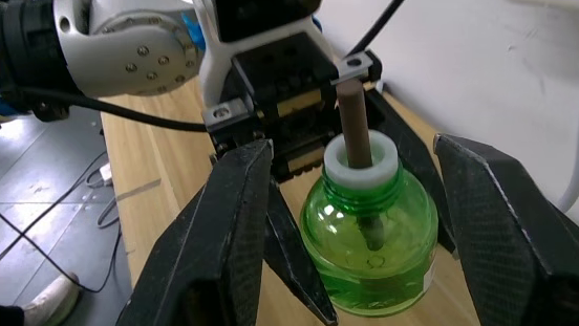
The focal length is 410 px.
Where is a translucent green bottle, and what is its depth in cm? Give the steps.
Location: (369, 220)
Edge pixels: (330, 142), (408, 306)
Apparent size = sqrt((408 - 330)^2 + (306 - 142)^2) = 182 px
Real size: about 5.3 cm
Depth = focal length * real size / apparent size = 410 * 5.3 / 182 = 11.9 cm
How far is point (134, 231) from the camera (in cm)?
36.9
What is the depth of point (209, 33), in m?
0.159
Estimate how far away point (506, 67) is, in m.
0.291
